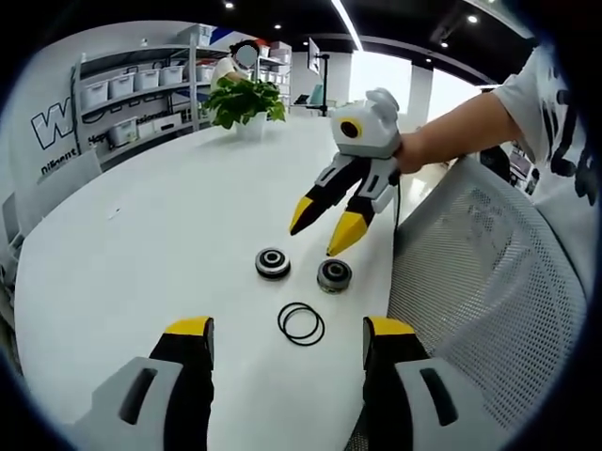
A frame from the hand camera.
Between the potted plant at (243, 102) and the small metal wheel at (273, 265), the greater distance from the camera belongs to the potted plant.
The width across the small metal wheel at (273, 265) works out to 4 centimetres.
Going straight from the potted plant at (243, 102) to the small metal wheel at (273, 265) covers 73 centimetres.
